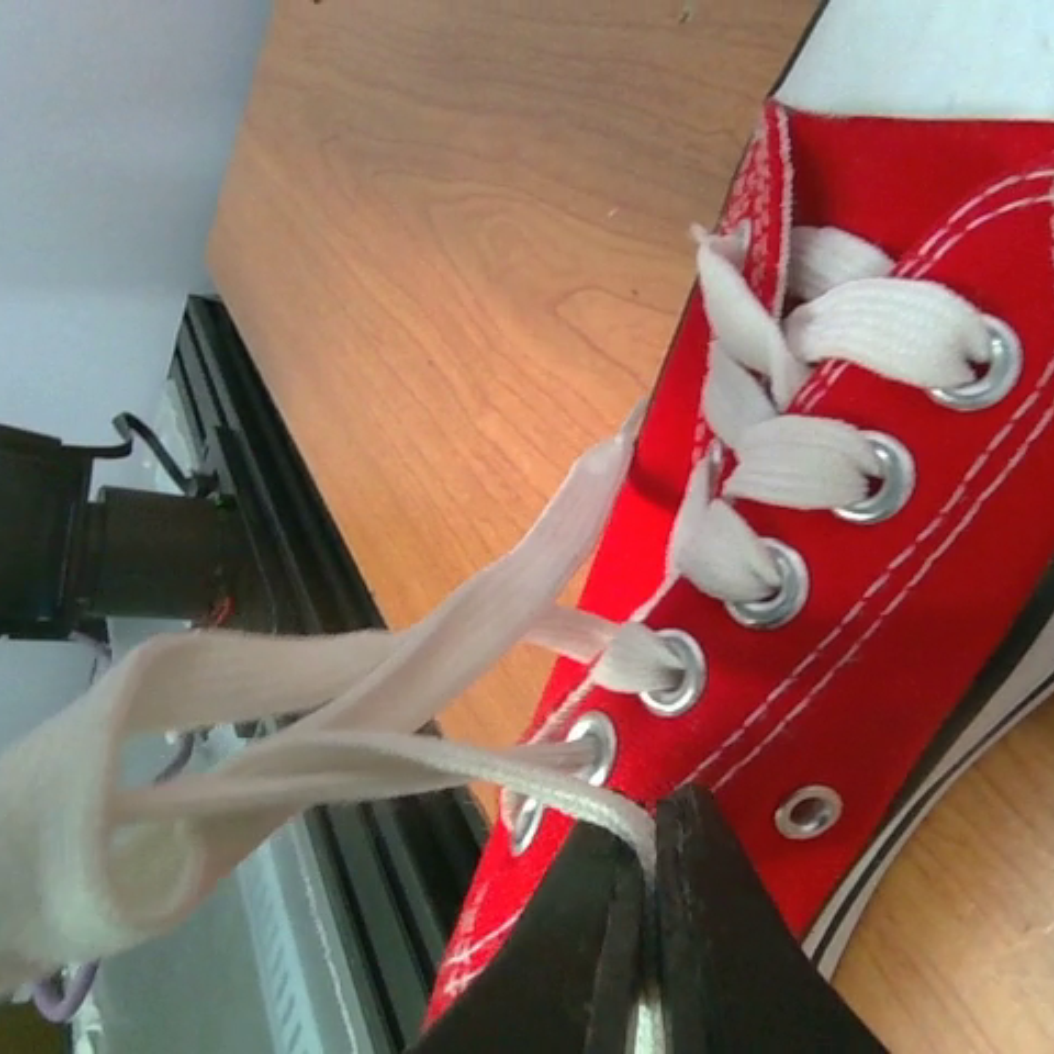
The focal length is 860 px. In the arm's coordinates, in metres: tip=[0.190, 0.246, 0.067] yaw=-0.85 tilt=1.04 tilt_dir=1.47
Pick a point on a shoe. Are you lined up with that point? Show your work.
Shoe: pixel (1035, 374)
Spot straight below the gripper: (890, 809)
Offset right in the image ≈ 0.040 m
Offset up in the image ≈ 0.046 m
Image right, in the arm's axes = (cos(yaw), sin(yaw)) = (cos(-0.85), sin(-0.85)) = (0.660, -0.751)
Image up, in the arm's axes = (-sin(yaw), cos(yaw)) = (0.751, 0.660)
Move = offset right × image right + offset up × image up = 0.040 × (0.660, -0.751) + 0.046 × (0.751, 0.660) = (0.061, 0.000) m
Target = tip + move = (0.190, 0.246) + (0.061, 0.000) = (0.251, 0.246) m
Length of the move = √(0.061² + 0.000²) = 0.061 m
Lined up (within 0.02 m)? 0.061 ≥ 0.02, so no
